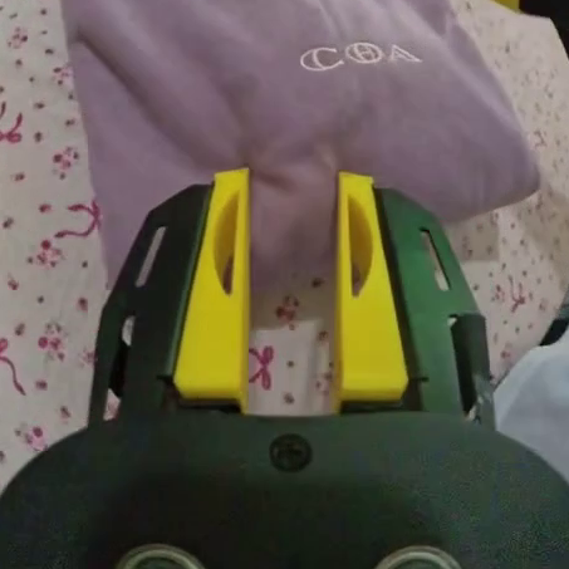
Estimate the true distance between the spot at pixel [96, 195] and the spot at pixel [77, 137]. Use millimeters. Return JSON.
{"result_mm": 44}
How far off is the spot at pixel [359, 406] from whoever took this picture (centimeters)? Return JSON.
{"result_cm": 7.1}
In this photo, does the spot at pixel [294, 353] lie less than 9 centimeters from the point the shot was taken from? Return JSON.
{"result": false}
